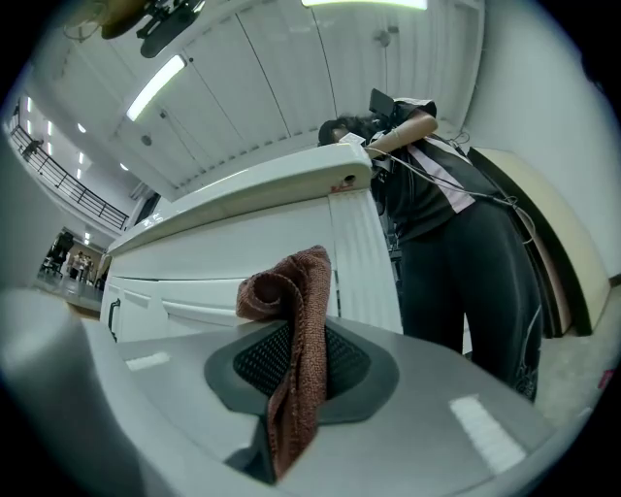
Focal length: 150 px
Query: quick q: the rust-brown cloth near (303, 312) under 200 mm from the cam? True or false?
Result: True
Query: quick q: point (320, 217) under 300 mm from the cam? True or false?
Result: True
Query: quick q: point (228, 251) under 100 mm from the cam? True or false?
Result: False
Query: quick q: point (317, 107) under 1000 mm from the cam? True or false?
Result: False
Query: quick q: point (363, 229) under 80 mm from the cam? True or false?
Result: False
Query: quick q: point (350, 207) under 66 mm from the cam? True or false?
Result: False
